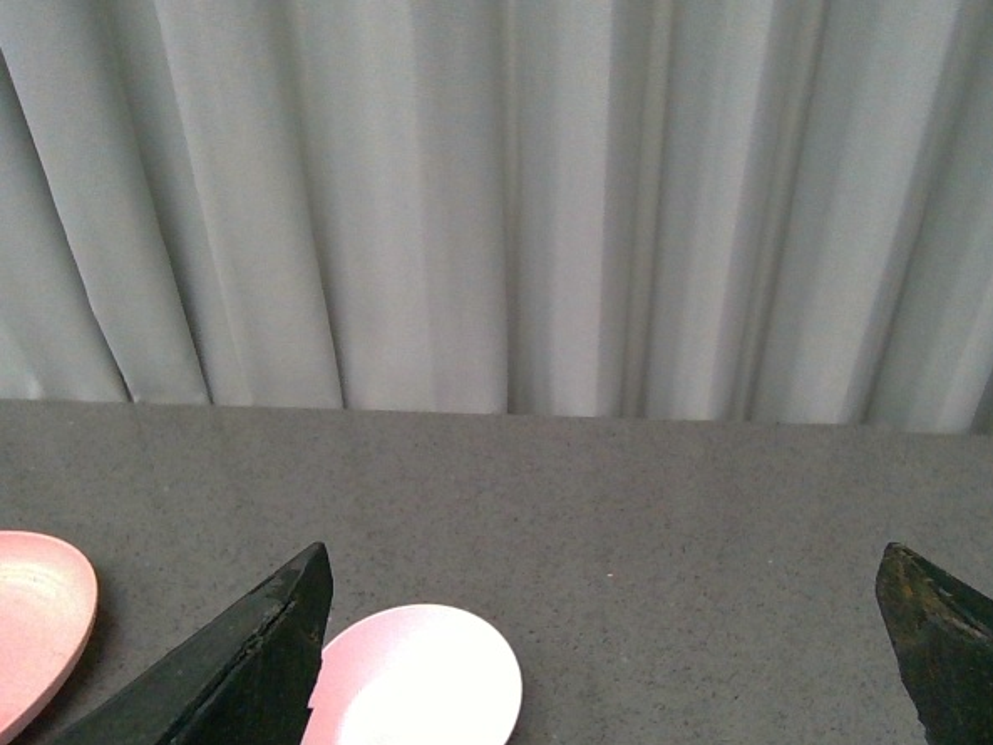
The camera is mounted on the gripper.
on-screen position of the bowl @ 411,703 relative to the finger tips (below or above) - below
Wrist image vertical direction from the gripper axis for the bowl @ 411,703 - down
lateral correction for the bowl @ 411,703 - left
